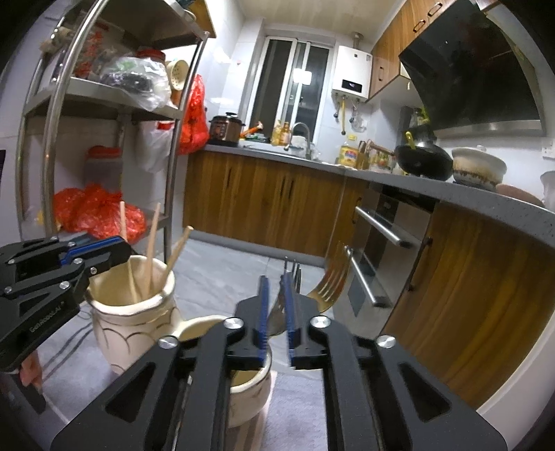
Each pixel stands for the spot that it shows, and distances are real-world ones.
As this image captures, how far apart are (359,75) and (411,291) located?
6.465 ft

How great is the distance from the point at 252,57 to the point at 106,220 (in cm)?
206.3

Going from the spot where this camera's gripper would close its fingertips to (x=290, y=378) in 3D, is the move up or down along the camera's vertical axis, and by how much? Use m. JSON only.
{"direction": "down", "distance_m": 0.145}

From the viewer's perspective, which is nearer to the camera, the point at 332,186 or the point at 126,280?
the point at 126,280

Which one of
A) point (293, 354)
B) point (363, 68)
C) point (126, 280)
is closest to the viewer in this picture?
point (293, 354)

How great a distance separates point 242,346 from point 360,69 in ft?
7.424

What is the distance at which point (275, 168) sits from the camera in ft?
4.889

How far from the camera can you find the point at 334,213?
60.67 inches

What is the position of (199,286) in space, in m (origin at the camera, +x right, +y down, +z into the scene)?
(-0.457, 0.331, 1.155)

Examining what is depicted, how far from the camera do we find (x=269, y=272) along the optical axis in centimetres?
148.6

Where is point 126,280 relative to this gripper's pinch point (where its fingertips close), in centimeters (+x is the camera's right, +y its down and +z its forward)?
(-14.2, 1.1, 3.0)

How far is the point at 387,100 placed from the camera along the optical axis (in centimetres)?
145.2

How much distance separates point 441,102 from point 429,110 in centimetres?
14.9

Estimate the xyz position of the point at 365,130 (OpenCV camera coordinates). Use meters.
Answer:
(0.850, -0.970, 1.800)

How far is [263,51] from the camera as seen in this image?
177.0cm

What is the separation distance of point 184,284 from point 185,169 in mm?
921

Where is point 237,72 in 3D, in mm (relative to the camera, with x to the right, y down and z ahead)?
(-402, -1537, 1650)

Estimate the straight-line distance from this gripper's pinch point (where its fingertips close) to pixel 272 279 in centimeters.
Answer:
131.3

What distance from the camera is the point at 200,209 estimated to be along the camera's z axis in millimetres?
1635

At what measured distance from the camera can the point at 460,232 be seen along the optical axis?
32.4 centimetres

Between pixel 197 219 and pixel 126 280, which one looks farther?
pixel 197 219

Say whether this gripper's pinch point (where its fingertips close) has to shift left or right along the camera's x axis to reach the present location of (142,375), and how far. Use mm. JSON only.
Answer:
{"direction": "left", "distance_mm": 46}

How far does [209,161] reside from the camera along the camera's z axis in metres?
1.513

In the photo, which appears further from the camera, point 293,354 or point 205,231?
point 205,231

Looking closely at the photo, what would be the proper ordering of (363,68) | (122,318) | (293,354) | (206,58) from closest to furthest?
(293,354) → (122,318) → (206,58) → (363,68)

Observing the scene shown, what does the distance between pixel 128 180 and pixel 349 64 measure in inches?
80.56

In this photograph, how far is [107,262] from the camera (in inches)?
4.49
